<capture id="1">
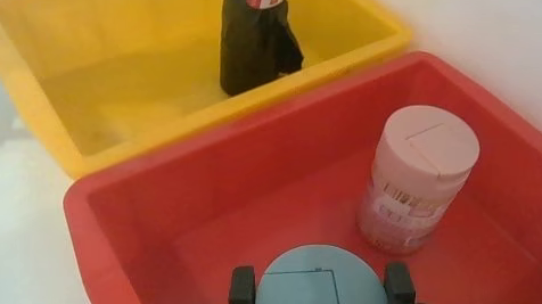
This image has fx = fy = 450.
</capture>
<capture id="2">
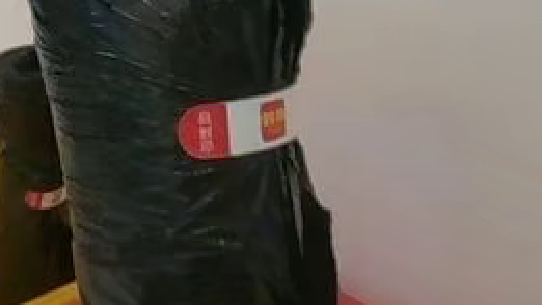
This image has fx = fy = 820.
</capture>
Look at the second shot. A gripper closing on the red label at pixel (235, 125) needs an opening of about 11 mm.
